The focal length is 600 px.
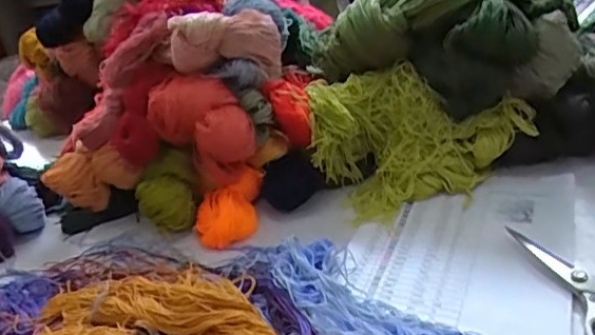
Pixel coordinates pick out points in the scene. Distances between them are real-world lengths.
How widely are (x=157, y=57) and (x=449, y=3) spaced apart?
33.8 centimetres

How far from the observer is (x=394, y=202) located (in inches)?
25.92

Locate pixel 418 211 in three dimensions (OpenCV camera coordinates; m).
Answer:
(0.131, 0.048, 0.647)

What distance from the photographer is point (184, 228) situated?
676 mm

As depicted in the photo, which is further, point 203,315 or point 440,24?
point 440,24

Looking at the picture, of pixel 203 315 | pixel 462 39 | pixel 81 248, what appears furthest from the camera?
pixel 81 248

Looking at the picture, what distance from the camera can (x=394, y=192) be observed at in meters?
0.664

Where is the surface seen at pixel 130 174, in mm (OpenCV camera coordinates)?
(-195, 8, 695)

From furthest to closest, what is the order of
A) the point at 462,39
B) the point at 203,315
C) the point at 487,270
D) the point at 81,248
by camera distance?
the point at 81,248 > the point at 462,39 > the point at 487,270 > the point at 203,315

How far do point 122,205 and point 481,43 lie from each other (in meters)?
0.457

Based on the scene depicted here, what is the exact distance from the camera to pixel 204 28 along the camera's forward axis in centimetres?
64.2

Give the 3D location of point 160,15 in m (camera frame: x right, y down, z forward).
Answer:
(-0.159, -0.178, 0.695)

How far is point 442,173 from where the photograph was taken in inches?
26.28

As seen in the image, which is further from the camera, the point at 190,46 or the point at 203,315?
the point at 190,46

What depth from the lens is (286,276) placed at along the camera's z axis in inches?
20.86

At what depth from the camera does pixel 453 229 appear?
1.987 ft

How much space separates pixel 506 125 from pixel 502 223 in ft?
0.428

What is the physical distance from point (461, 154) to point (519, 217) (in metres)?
0.103

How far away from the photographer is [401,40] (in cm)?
70.9

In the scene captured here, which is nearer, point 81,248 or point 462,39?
point 462,39

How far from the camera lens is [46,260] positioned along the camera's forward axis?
695 millimetres

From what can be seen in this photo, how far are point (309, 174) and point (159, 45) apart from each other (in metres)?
0.230

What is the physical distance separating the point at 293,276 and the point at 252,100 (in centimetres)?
21.6
